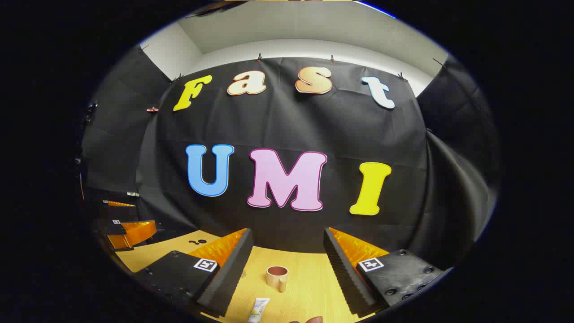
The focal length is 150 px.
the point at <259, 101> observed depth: 27in.
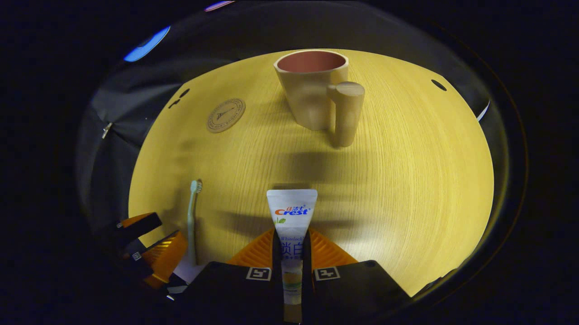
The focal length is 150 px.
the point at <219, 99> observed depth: 11in.
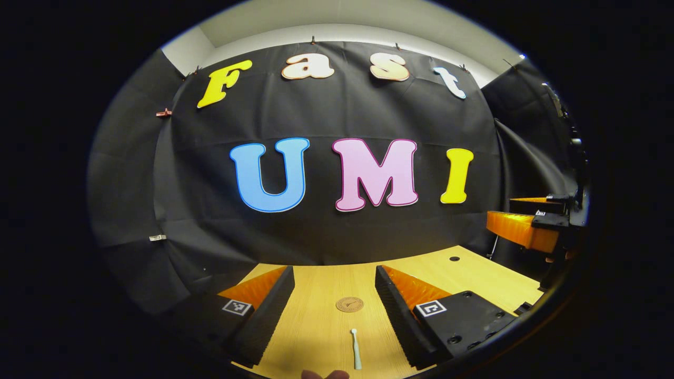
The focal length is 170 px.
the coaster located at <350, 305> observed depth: 17in.
